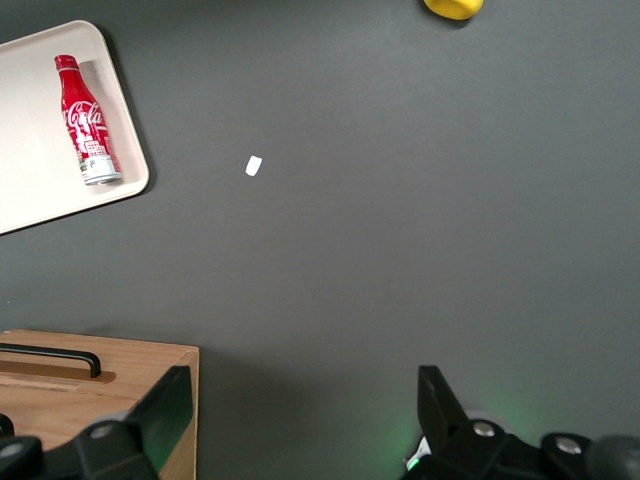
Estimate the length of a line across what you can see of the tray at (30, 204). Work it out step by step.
Real span ~ 27.7 cm
Opposite edges: (26, 37), (77, 212)
Apparent span = sqrt((77 - 26)**2 + (212 - 37)**2) = 182 px
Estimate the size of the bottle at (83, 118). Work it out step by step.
Real span ~ 18.8 cm
Opposite edges: (63, 55), (104, 182)
Apparent span = sqrt((104 - 63)**2 + (182 - 55)**2) = 133 px
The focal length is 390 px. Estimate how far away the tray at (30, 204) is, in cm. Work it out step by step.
Distance from the camera = focal length * real span / apparent span = 390 * 27.7 / 182 = 59.4 cm
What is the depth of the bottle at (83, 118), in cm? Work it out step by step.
Distance from the camera = focal length * real span / apparent span = 390 * 18.8 / 133 = 55.1 cm
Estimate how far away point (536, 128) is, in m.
0.583
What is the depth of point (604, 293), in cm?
61.5
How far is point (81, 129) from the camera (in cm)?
56.2
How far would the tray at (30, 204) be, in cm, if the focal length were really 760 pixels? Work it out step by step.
Distance from the camera = focal length * real span / apparent span = 760 * 27.7 / 182 = 115.7 cm
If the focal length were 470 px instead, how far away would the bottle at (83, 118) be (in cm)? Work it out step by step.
Distance from the camera = focal length * real span / apparent span = 470 * 18.8 / 133 = 66.4 cm
